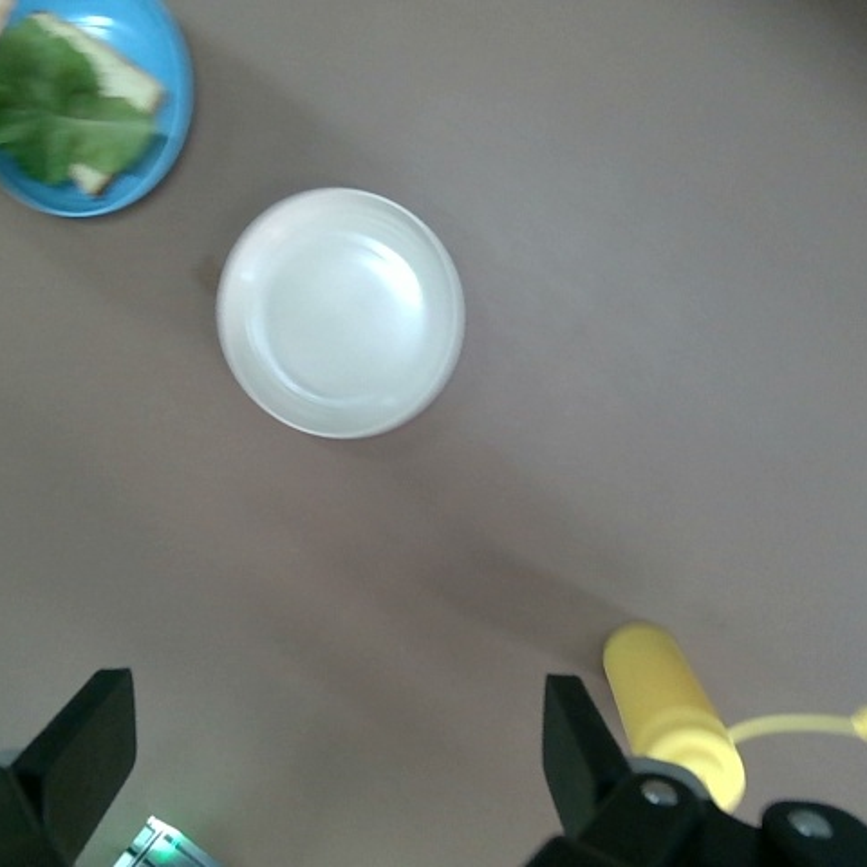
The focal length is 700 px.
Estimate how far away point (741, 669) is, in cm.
58.9
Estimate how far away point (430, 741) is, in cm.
63.9
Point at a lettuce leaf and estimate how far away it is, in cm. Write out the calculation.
Location: (35, 107)
Edge pixels: (22, 169), (91, 66)
Size in the image = √((91 - 22)² + (169 - 66)²) = 124 px
Actual size ≈ 10.5 cm
Distance from the camera = focal length · actual size / size in the image = 700 · 10.5 / 124 = 59.3 cm
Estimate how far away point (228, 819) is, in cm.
68.4
